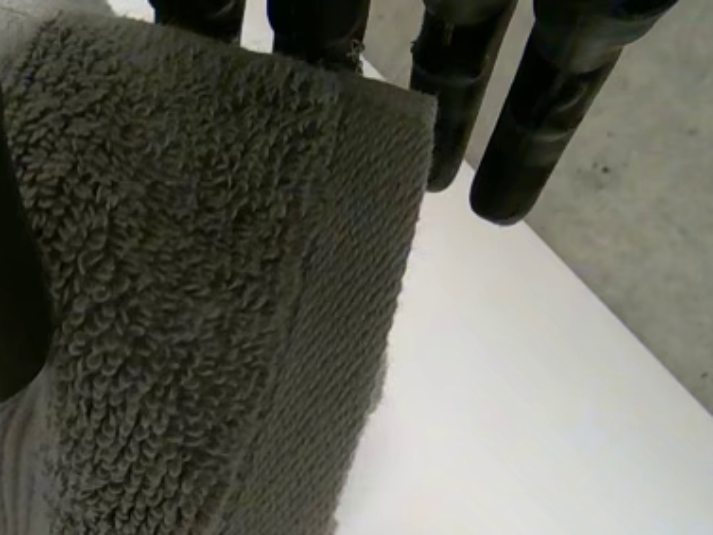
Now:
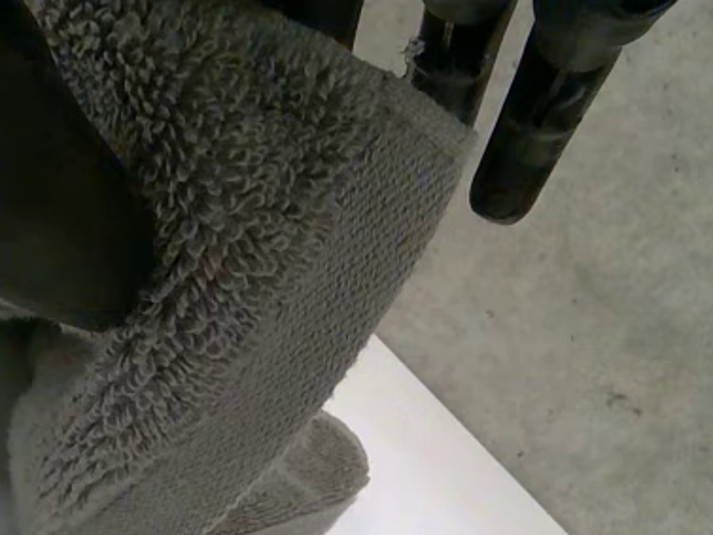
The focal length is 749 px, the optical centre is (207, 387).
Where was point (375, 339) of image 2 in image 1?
[553, 257]
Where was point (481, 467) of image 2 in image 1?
[661, 390]
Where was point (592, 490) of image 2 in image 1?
out of view
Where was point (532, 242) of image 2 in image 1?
out of view
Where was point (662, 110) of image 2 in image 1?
out of view
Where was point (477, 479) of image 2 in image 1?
[657, 403]
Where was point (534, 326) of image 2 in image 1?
out of view
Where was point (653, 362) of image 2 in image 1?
out of view
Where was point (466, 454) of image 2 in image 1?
[646, 377]
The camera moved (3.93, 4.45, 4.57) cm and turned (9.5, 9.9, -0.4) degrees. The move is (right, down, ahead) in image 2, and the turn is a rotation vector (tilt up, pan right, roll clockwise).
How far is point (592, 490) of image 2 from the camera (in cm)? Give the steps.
Same point in image 1: out of view, so can't triangulate
Estimated depth ~ 62.2 cm
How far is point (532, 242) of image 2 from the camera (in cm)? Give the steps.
Same point in image 1: out of view, so can't triangulate
Estimated depth ~ 61.9 cm
